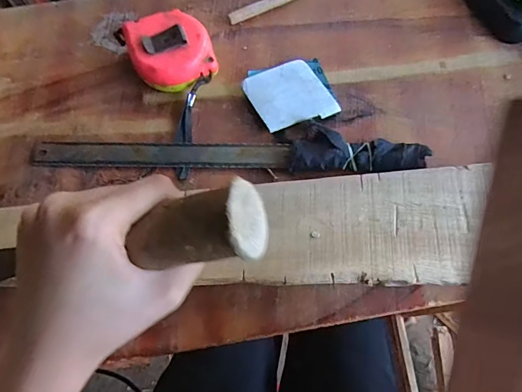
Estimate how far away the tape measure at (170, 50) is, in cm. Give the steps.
Edges: (131, 64), (211, 39)
Real span: about 6.9 cm
Apparent span = sqrt((211 - 131)^2 + (64 - 39)^2) = 84 px
Focal length: about 390 px
Depth = focal length * real span / apparent span = 390 * 6.9 / 84 = 32.0 cm
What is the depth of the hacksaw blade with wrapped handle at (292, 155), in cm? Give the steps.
Edges: (32, 158), (427, 145)
Real span: about 30.7 cm
Apparent span = sqrt((427 - 32)^2 + (158 - 145)^2) = 395 px
Depth = focal length * real span / apparent span = 390 * 30.7 / 395 = 30.3 cm
